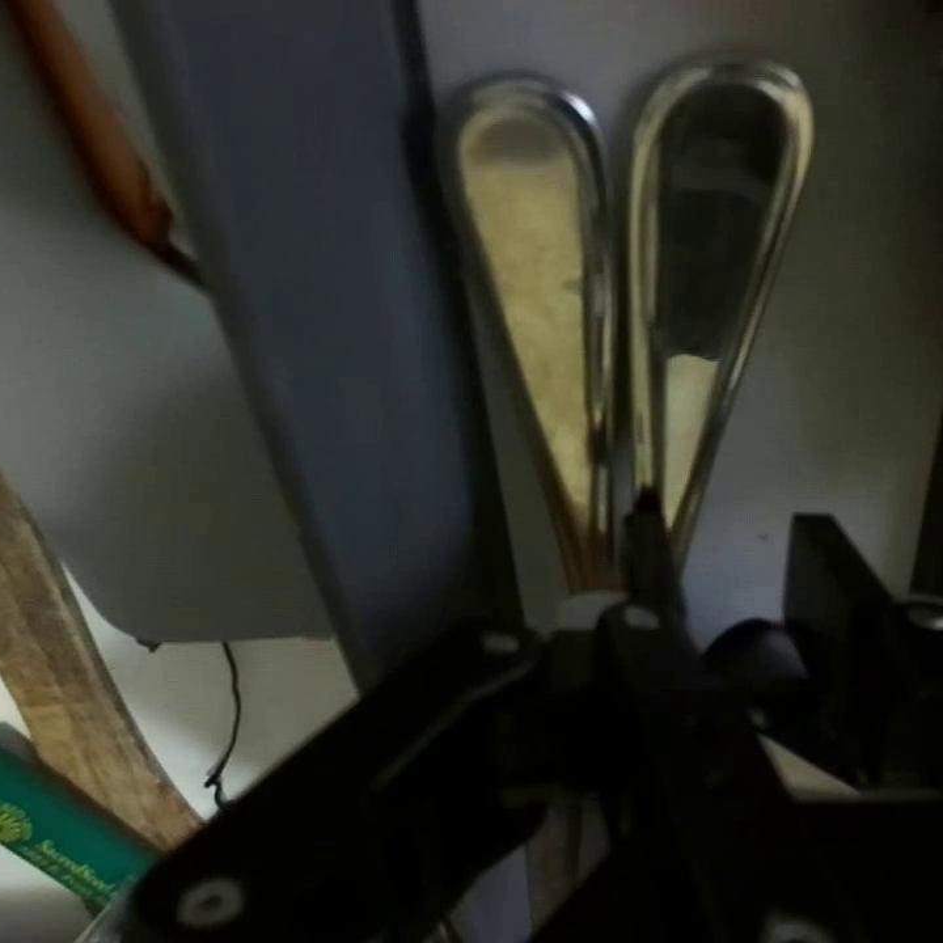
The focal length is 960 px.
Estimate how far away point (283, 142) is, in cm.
11.0
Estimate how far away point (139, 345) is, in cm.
15.6
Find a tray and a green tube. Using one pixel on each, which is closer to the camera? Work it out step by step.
Tray: at (349, 329), depth ≈ 12.9 cm
Green tube: at (41, 819), depth ≈ 24.1 cm
Depths: 12.9 < 24.1
Closer: tray
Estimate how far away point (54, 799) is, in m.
0.242
